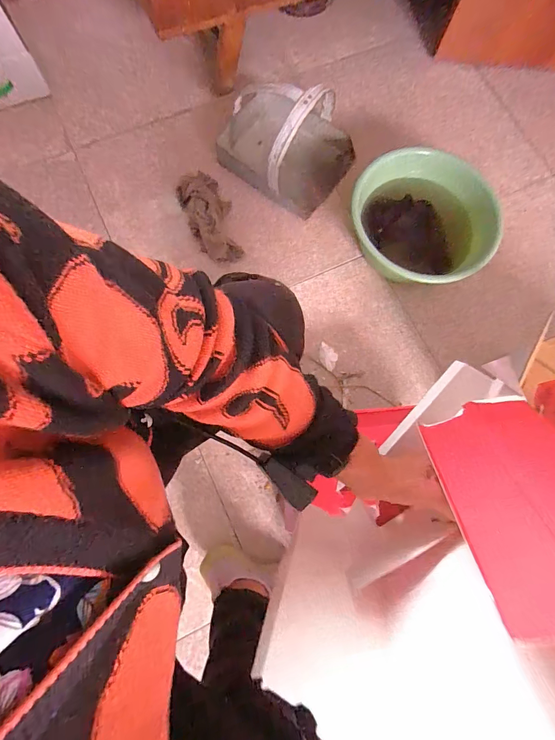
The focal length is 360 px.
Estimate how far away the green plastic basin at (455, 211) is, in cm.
87.2
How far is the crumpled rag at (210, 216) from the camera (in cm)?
88.9
